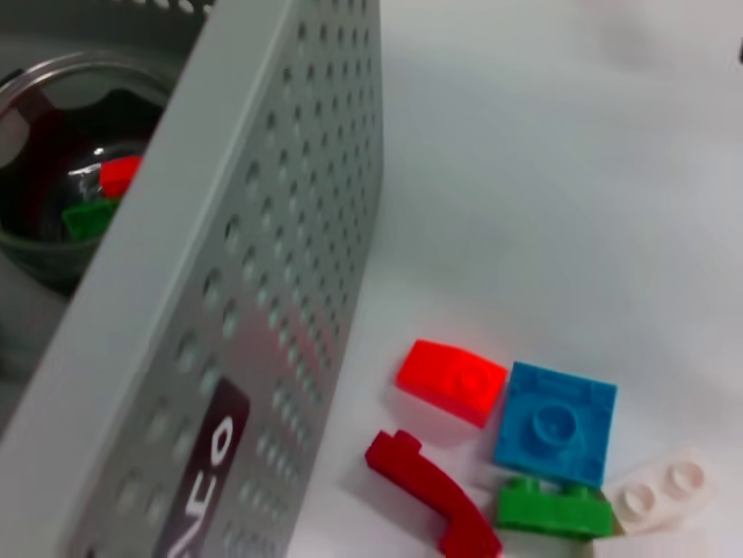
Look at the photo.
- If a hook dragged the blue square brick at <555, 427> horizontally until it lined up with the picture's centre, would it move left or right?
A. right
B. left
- B
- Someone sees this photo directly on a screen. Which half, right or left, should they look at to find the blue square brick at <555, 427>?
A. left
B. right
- B
